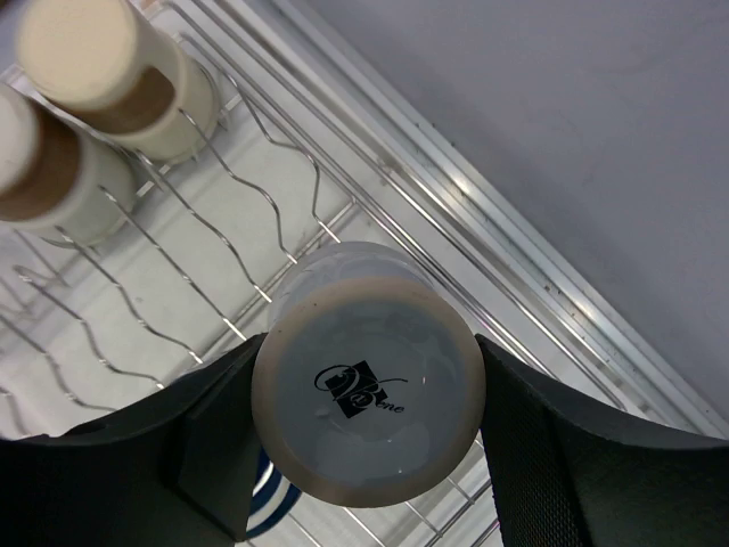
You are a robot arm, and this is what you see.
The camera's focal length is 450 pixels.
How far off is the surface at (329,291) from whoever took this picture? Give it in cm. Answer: 11.9 centimetres
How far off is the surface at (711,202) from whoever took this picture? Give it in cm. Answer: 20.0 centimetres
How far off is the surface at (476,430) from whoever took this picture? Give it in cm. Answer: 12.5 centimetres
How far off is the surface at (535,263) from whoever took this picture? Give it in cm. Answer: 32.5 centimetres
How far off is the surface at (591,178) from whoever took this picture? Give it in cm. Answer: 25.3 centimetres
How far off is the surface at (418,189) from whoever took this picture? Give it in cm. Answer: 32.5 centimetres
